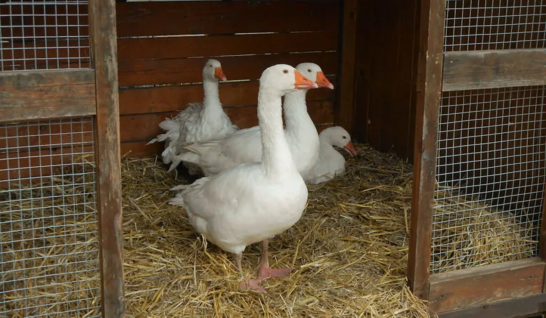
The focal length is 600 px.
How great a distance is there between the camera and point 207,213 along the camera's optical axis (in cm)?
411

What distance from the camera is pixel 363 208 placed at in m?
5.25

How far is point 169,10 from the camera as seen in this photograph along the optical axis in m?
6.02

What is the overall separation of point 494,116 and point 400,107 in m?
1.48

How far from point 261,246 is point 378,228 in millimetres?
1130

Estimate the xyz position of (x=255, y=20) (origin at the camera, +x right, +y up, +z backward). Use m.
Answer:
(-0.19, 1.46, -6.36)

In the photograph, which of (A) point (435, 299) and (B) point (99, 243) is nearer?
(B) point (99, 243)

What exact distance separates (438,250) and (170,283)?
1.99 m

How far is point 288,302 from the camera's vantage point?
3807 millimetres

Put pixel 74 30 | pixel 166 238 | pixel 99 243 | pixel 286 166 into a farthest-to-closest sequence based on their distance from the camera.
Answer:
1. pixel 74 30
2. pixel 166 238
3. pixel 286 166
4. pixel 99 243

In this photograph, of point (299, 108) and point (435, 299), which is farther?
point (299, 108)

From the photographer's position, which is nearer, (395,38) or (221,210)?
(221,210)

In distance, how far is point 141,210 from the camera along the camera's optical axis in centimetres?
510

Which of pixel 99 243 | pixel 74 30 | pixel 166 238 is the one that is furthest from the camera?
pixel 74 30

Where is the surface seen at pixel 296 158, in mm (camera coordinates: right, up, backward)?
(191, 4, -4867)

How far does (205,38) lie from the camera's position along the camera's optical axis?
6.24 metres

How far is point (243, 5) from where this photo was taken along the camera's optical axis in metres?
6.28

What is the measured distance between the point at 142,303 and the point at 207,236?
737mm

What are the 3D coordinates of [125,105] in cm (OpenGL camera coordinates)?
(-149, 54, -609)

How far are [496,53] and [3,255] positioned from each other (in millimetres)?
3402

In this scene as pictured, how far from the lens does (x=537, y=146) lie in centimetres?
462

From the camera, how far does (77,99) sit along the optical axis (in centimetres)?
293

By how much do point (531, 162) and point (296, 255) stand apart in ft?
6.10
